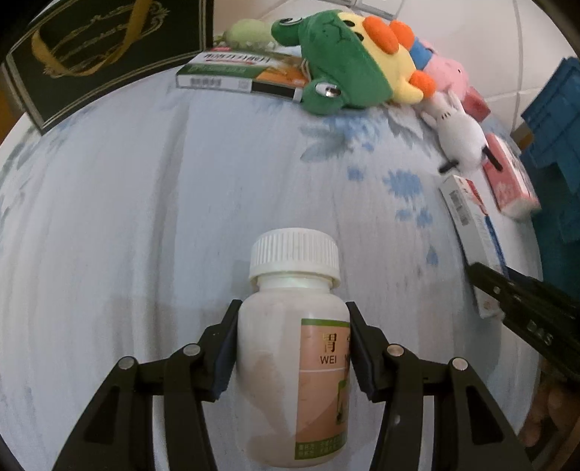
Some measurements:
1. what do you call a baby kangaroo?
a joey
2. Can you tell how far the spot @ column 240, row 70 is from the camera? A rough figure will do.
7 in
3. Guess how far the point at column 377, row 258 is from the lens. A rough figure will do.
6 in
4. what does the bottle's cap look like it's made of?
it looks like it's made of white plastic.
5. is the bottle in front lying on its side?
no, it's standing upright.
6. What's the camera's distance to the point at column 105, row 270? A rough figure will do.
4 in
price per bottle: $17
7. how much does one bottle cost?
$17
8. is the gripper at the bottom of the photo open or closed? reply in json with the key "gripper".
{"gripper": "open"}
